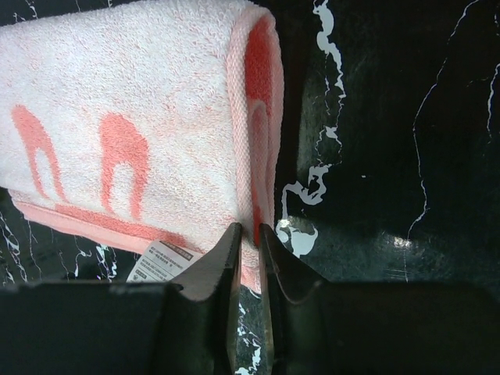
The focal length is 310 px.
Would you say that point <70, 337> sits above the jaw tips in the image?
no

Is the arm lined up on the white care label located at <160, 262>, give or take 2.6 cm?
no

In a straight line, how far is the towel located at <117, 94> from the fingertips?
about 9.3 cm

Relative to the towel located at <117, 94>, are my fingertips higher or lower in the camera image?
lower

